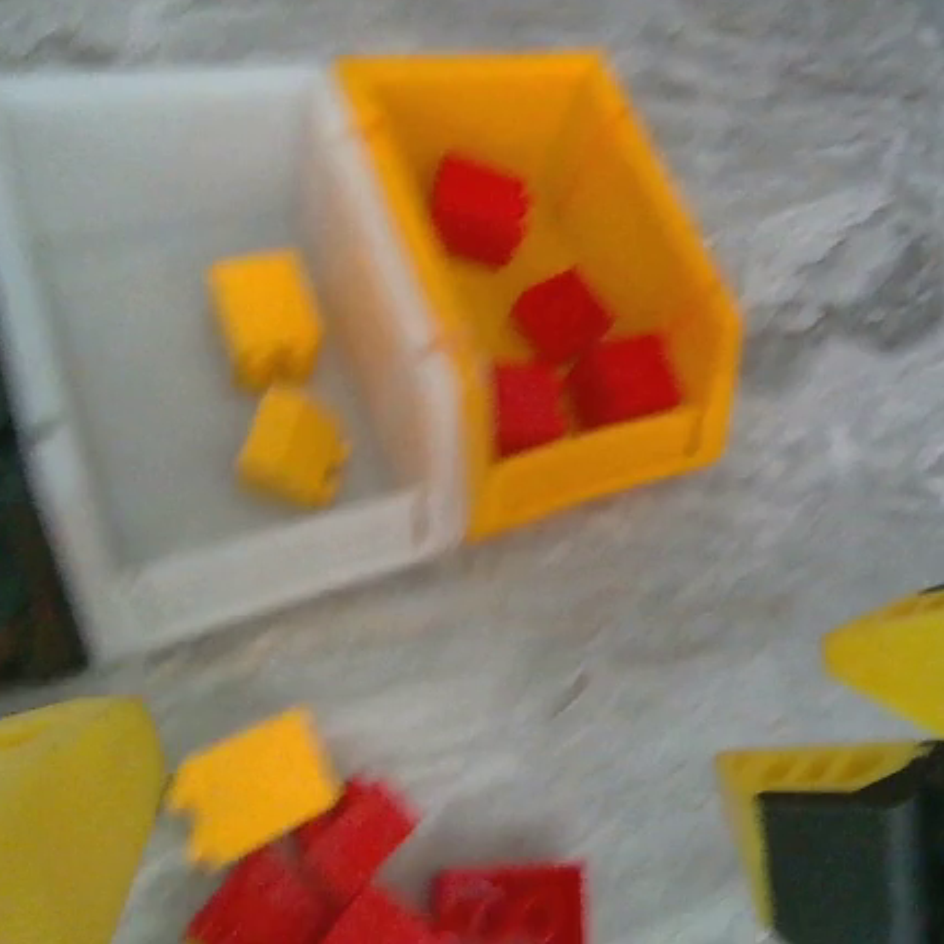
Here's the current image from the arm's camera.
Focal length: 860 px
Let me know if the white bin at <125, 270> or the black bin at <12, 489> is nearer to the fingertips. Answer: My pick is the black bin.
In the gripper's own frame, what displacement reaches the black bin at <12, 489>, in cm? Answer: The TCP reaches the black bin at <12, 489> after a tool-frame translation of 14.9 centimeters left, 4.0 centimeters down and 12.3 centimeters forward.
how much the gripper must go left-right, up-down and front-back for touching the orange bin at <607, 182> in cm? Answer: 1.0 centimeters right, 0.5 centimeters up and 31.5 centimeters forward to reach the orange bin at <607, 182>.
